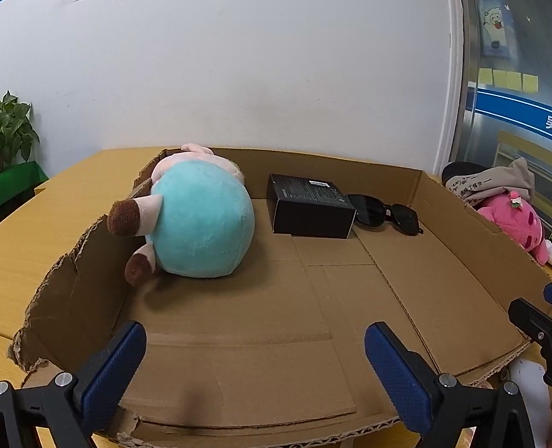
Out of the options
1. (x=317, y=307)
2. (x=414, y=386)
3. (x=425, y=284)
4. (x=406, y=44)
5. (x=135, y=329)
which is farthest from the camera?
(x=406, y=44)

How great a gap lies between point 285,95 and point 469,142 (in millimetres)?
799

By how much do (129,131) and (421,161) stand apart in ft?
3.682

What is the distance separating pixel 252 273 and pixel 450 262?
0.918 feet

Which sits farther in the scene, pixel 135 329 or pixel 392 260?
pixel 392 260

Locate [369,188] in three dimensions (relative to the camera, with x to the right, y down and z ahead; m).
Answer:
(0.159, -0.062, 0.429)

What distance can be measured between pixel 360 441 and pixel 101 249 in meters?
0.217

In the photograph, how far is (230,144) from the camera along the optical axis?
2.827 ft

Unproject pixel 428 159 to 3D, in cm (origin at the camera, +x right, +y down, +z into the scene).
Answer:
(64.4, -28.2, 96.0)

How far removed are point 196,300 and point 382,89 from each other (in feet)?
3.095

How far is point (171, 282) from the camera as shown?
0.705ft

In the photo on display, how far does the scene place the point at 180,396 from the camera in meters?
0.126

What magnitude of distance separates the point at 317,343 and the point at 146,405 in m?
0.125

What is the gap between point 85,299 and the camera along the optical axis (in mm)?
135

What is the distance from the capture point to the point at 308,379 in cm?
15.0

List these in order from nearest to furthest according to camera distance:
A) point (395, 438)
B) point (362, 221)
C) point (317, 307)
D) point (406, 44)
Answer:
point (395, 438)
point (317, 307)
point (362, 221)
point (406, 44)

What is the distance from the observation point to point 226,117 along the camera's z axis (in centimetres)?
81.7

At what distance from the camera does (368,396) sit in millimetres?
140

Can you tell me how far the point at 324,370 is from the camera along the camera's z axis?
15.7 centimetres

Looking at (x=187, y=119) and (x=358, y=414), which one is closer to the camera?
(x=358, y=414)

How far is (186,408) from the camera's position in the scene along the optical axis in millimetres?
119

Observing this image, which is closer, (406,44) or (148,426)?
(148,426)

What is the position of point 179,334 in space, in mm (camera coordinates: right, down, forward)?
(-68, 78, 168)
